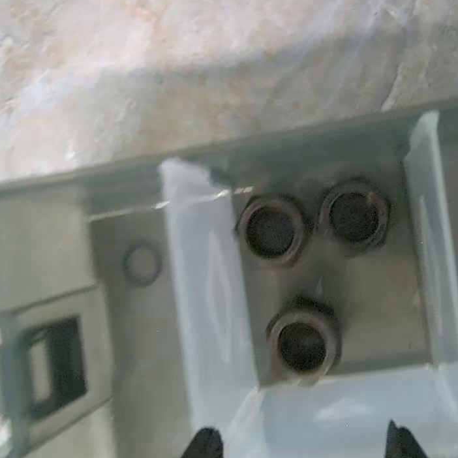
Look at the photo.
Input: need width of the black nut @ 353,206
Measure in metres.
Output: 0.023 metres
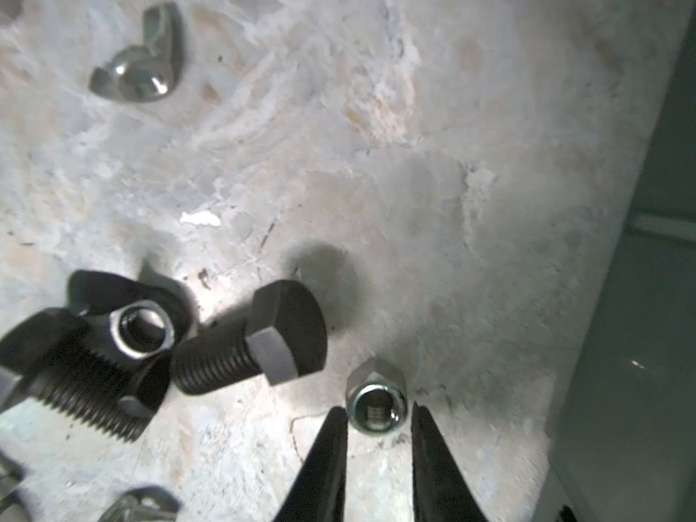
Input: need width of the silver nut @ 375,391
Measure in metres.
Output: 0.018 metres
